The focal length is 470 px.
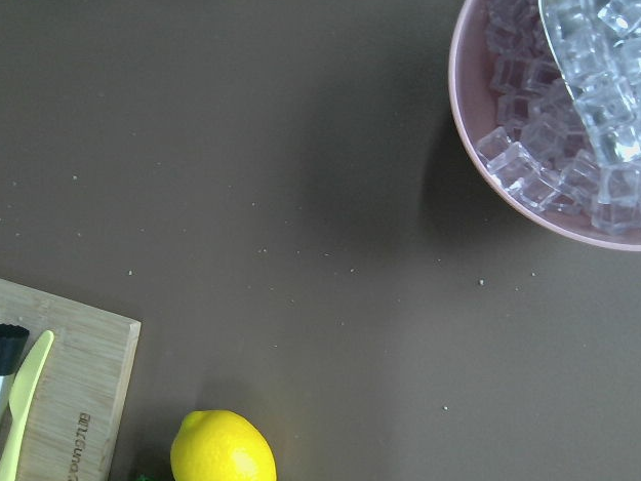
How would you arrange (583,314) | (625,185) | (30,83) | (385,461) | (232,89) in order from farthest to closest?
(30,83), (232,89), (385,461), (583,314), (625,185)

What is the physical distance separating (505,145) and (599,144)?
0.173 feet

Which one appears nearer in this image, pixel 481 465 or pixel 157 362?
pixel 481 465

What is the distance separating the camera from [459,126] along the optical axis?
26.6cm

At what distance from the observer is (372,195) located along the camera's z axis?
372 mm

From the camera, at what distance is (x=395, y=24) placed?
1.220 ft

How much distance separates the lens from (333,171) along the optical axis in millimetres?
378

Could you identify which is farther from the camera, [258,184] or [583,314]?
[258,184]

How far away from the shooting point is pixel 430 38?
36.7 cm

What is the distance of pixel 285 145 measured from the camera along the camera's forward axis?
1.267 feet

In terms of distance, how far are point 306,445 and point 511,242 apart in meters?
0.225

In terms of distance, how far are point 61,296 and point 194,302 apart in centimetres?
12.0

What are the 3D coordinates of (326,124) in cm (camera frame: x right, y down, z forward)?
(0.5, -9.3, 38.0)

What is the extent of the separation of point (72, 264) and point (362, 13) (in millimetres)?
326

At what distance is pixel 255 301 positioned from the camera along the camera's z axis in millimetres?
388

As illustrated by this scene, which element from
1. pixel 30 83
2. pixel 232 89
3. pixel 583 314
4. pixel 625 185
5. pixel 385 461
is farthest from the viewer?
pixel 30 83

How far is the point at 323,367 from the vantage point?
0.377 meters

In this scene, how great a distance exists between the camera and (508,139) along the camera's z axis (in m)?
0.309

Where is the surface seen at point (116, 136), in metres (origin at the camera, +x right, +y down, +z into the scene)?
(-0.179, -0.091, 0.414)

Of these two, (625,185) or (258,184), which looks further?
(258,184)

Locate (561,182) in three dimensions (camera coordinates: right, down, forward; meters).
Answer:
(0.150, -0.037, 0.297)

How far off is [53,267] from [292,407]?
0.246 metres

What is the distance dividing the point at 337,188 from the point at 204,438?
0.688 feet
